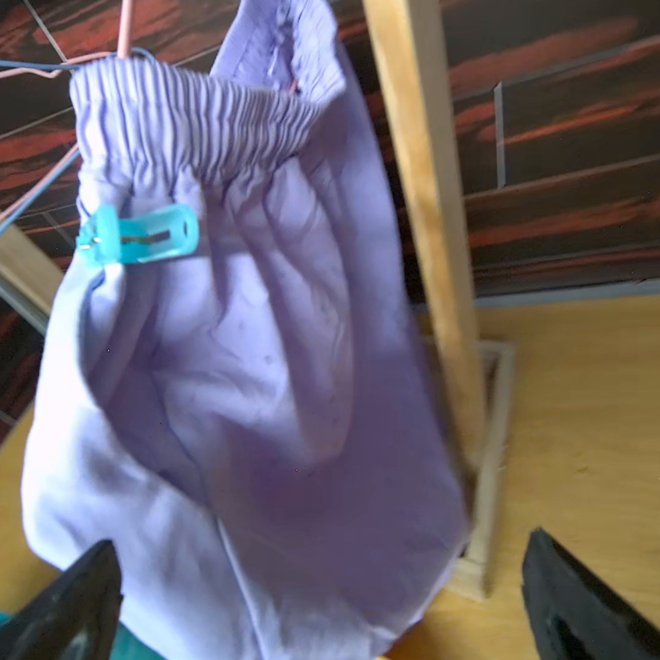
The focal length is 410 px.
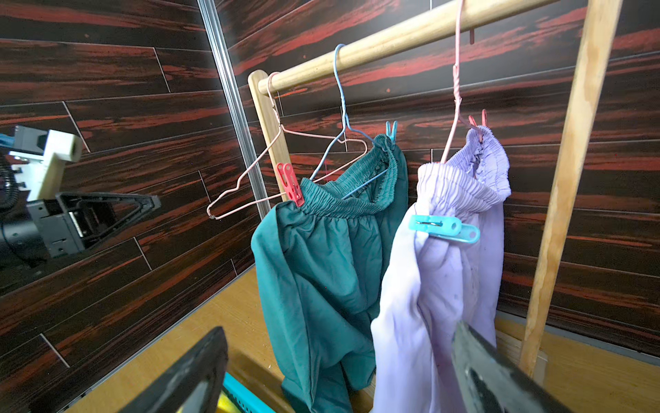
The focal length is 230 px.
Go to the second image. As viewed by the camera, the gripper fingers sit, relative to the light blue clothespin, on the left.
